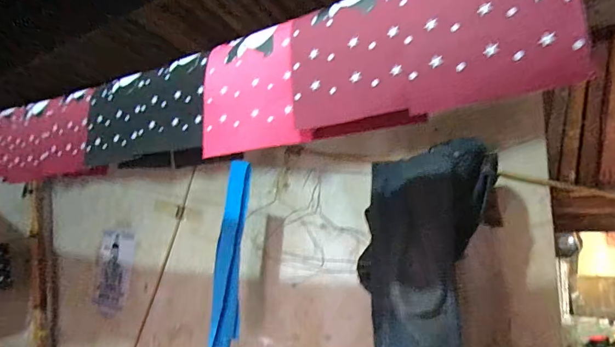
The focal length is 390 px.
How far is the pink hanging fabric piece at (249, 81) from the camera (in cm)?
52.2
